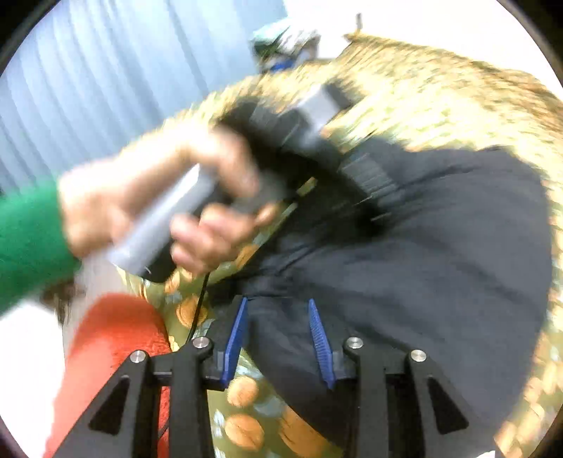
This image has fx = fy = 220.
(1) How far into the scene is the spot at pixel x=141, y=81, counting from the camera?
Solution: Estimated at 39.2 inches.
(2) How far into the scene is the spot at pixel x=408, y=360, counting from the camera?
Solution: Estimated at 2.4 inches.
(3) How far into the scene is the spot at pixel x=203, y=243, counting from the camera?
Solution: Estimated at 4.6 inches.
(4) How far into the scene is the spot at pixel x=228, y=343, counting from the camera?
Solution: Estimated at 3.0 inches.
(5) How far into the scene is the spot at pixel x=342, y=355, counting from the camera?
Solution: Estimated at 2.8 inches.
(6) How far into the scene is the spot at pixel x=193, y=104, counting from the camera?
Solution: Estimated at 54.6 inches.
